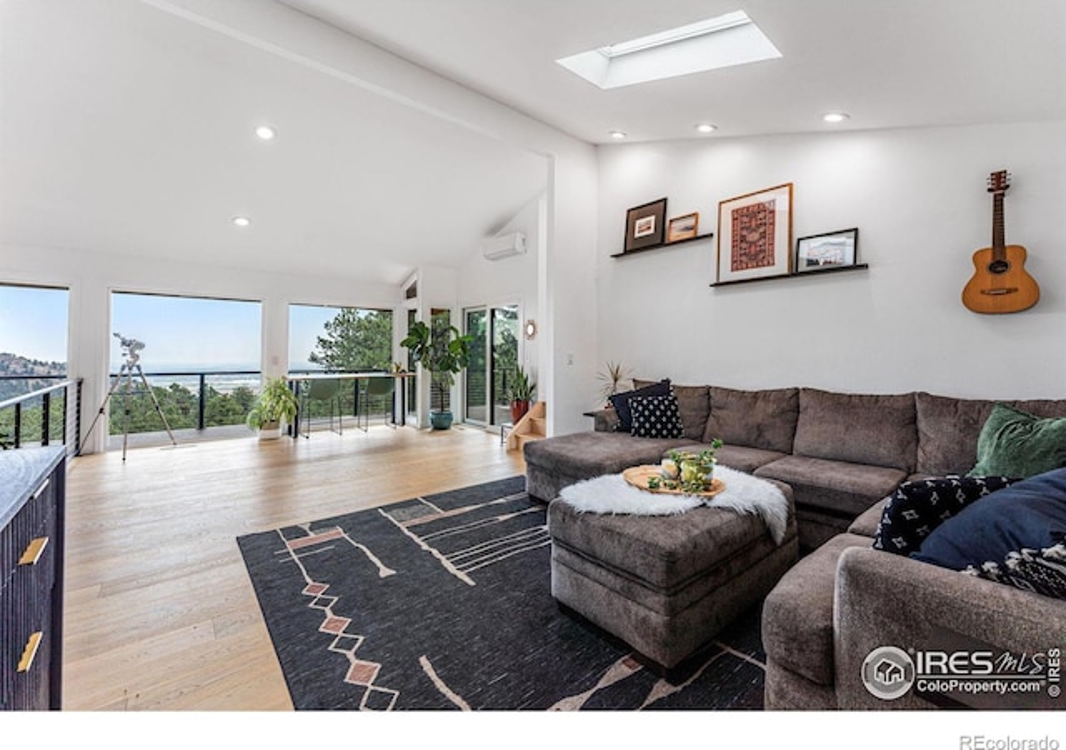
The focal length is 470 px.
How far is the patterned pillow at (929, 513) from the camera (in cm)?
124.8
